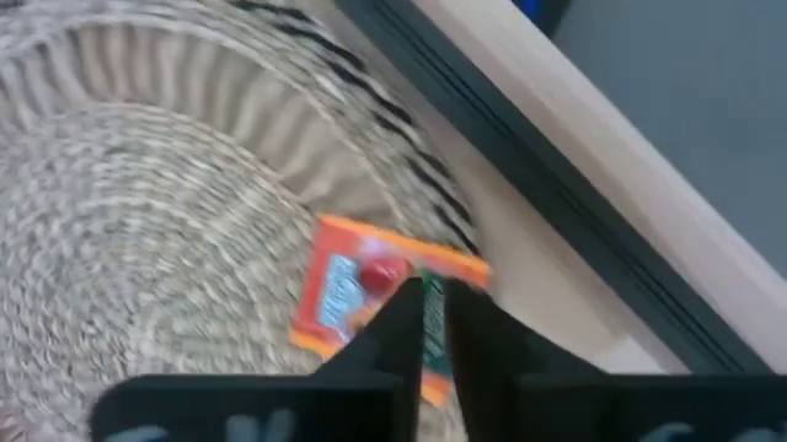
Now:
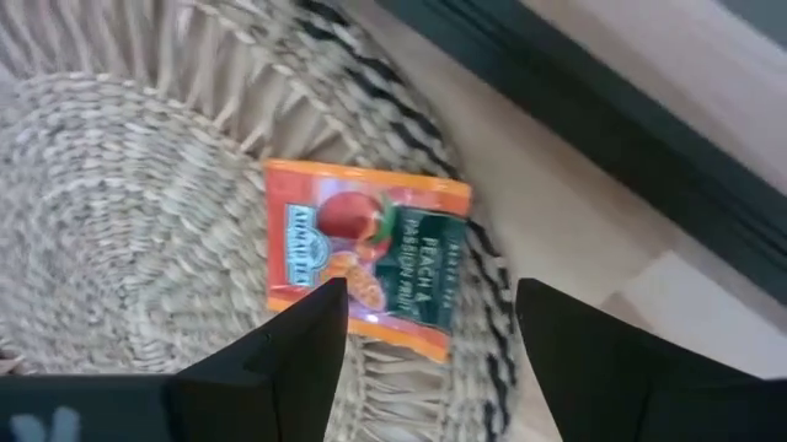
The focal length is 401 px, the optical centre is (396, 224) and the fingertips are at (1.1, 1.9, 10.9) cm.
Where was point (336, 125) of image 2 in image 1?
[388, 198]
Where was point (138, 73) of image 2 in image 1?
[217, 121]
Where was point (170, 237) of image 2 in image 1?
[202, 264]
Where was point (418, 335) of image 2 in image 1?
[429, 384]
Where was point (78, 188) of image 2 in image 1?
[119, 204]
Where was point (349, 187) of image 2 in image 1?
[392, 250]
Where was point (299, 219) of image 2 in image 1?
[341, 269]
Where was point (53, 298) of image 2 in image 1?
[47, 304]
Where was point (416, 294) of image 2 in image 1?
[433, 347]
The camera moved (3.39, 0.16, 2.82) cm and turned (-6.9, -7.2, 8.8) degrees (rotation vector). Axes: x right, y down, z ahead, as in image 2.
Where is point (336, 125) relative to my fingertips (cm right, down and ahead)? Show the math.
Match in image 1: (388, 198)
Lens distortion: small
Without the rotation = (388, 198) rotated by (6.9, 7.2, -8.8) degrees = (431, 146)
Disparity in x = 431 - 336 = 95 px
Pixels from centre = 431 - 396 = 35 px
Depth = (focal length × move right - pixels from centre × move ahead) / disparity = (401 × 3.39 - 35 × 2.82) / 95 = (1359.39 - 98.7) / 95 = 1260.69 / 95 = 13.3 cm
Right of the camera = (x - centre x) × depth / focal length = (336 - 396) × 13.3 / 401 = -2.0 cm
Down from the camera = (y - centre y) × depth / focal length = (125 - 224) × 13.3 / 401 = -3.3 cm
From the fingertips = (right, down, depth) - fingertips = (-2.0, -3.3, 13.3) - (1.1, 1.9, 10.9) = (-3.1, -5.2, 2.4) cm
If I closed now, would that point be between the fingertips? no
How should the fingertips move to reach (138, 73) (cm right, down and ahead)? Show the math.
Match in image 1: (217, 121)
Lens distortion: small
Without the rotation = (217, 121) rotated by (6.9, 7.2, -8.8) degrees = (253, 99)
Disparity in x = 253 - 138 = 115 px
Pixels from centre = 253 - 396 = -143 px
Depth = (focal length × move right - pixels from centre × move ahead) / disparity = (401 × 3.39 - (-143) × 2.82) / 115 = (1359.39 - (-403.26)) / 115 = 1762.65 / 115 = 15.3 cm
Right of the camera ≈ -10.0 cm
Down from the camera ≈ -5.8 cm
From the fingertips = (right, down, depth) - fingertips = (-10.0, -5.8, 15.3) - (1.1, 1.9, 10.9) = (-11.1, -7.7, 4.4) cm
If I closed now, would that point be between the fingertips? no
